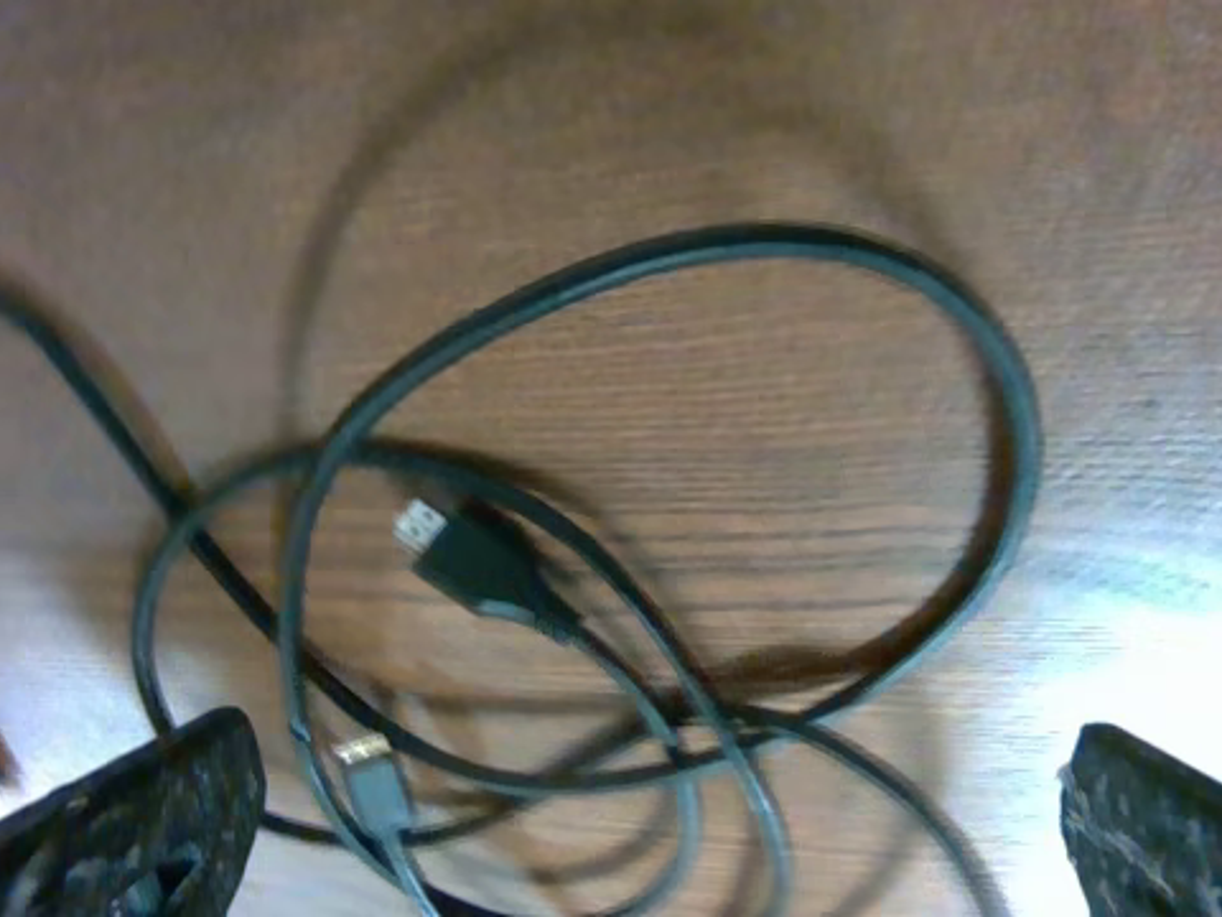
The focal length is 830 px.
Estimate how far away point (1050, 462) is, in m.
0.18
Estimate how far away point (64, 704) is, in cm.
28.2
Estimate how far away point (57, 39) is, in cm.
20.4
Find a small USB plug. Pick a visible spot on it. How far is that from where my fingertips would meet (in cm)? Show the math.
Where the fingertips would meet: pixel (668, 760), depth ≈ 9.5 cm
Small USB plug: pixel (477, 556), depth ≈ 21.6 cm
Ahead = object depth - fingertip depth = 21.6 - 9.5 = 12.1 cm
Right of the fingertips ≈ -5.0 cm
Down from the fingertips ≈ -0.9 cm
Total distance = √(ahead² + right² + down²) = √(12.1² + (-5.0)² + (-0.9)²) = 13.1 cm
